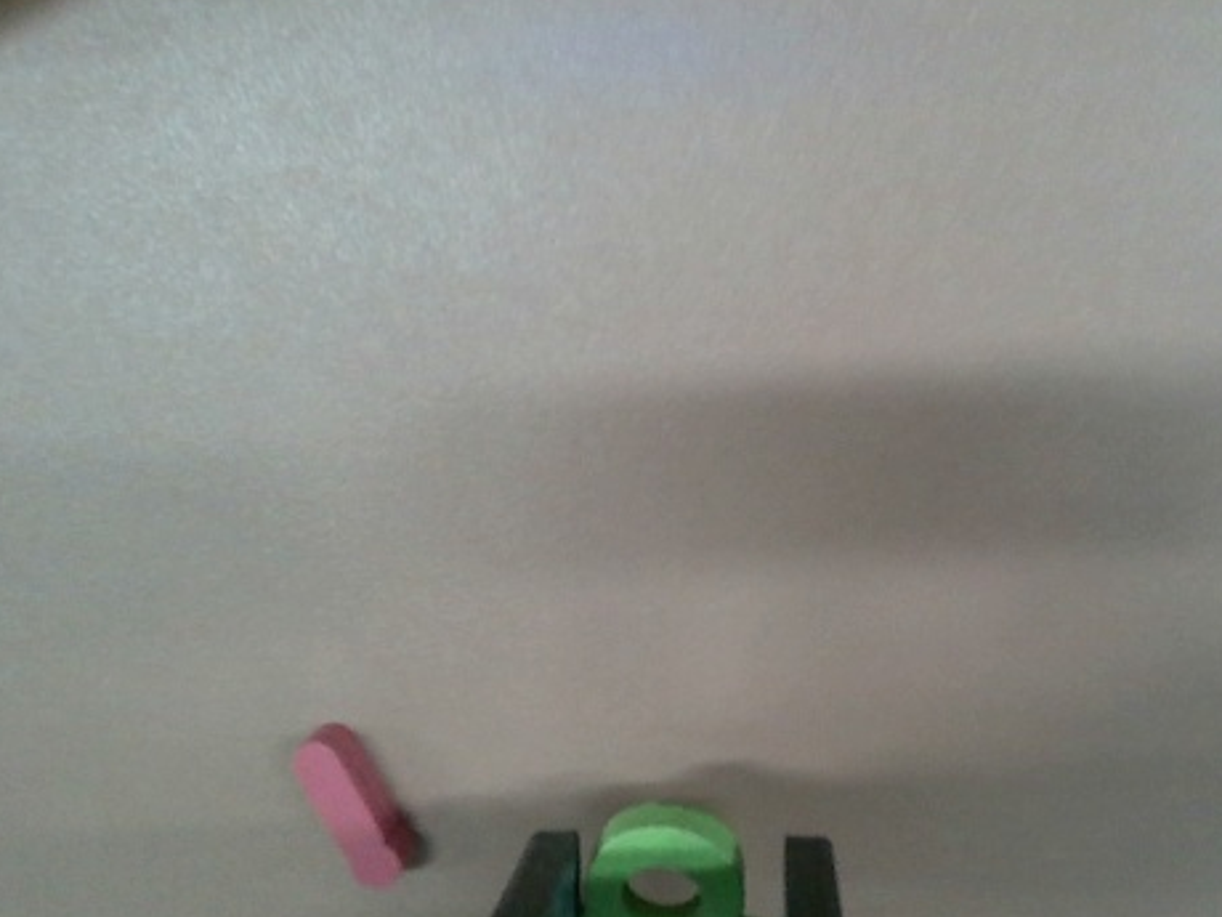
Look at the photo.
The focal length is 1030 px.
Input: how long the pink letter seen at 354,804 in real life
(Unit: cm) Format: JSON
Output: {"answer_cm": 2.8}
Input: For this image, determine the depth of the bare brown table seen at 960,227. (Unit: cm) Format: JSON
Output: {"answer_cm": 16.2}
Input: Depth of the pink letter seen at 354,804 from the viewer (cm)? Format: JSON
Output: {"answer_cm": 17.3}
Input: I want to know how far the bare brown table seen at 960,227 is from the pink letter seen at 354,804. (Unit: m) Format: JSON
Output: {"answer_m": 0.138}
